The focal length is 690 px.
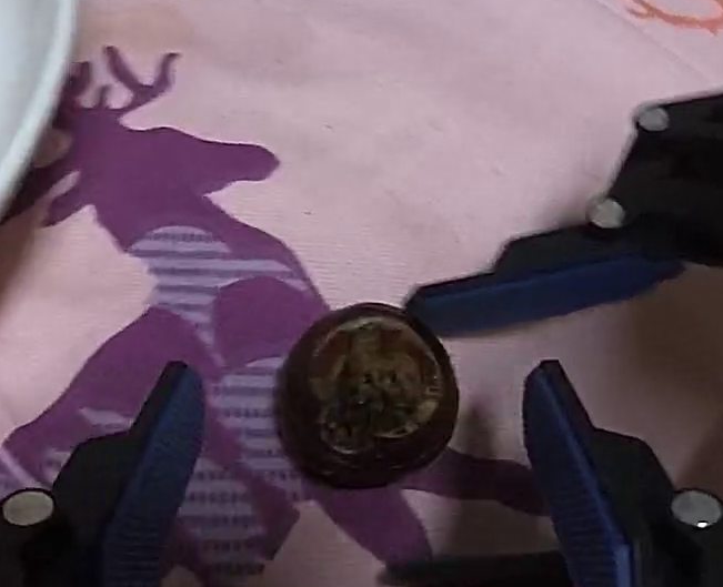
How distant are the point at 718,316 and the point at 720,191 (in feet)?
0.23

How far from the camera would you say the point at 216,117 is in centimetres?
18.2

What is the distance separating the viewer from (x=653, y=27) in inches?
9.47

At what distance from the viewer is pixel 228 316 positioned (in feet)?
0.50

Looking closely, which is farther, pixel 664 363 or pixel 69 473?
pixel 664 363

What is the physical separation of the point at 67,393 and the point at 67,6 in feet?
0.31

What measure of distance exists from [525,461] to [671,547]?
0.07m

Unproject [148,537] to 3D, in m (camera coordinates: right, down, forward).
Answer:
(-0.030, 0.036, 0.091)

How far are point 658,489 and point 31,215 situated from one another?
5.78 inches

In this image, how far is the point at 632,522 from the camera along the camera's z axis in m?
0.08

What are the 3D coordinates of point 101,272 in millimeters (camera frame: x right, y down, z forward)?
(-60, -4, 151)

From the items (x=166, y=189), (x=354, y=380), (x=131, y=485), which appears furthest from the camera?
(x=166, y=189)

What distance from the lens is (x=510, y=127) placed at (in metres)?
0.20

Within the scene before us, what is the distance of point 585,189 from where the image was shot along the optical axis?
193mm

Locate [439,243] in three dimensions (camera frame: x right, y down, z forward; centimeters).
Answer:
(2.0, -1.3, 17.4)

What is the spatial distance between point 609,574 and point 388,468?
6.0cm

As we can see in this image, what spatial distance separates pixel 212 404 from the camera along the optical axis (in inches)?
5.60

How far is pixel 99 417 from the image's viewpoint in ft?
0.44

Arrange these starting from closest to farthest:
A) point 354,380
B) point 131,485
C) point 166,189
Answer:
1. point 131,485
2. point 354,380
3. point 166,189

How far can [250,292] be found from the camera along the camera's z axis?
156 mm

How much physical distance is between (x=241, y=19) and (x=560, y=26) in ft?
0.38

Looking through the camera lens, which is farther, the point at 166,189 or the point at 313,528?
the point at 166,189

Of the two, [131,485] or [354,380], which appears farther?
[354,380]
